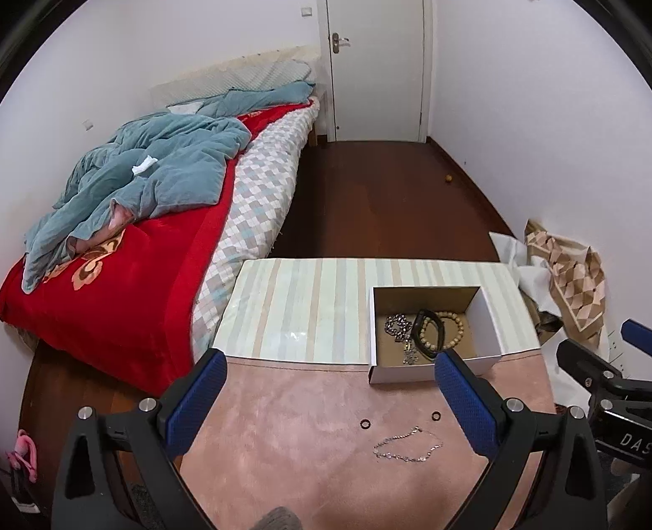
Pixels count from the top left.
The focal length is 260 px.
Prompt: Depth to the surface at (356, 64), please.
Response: I'd estimate 66 inches.

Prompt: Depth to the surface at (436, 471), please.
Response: I'd estimate 9 inches.

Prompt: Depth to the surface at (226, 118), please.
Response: I'd estimate 34 inches.

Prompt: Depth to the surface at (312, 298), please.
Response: I'd estimate 17 inches.

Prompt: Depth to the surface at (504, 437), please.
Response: I'd estimate 2 inches.

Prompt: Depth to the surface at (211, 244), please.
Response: I'd estimate 19 inches.

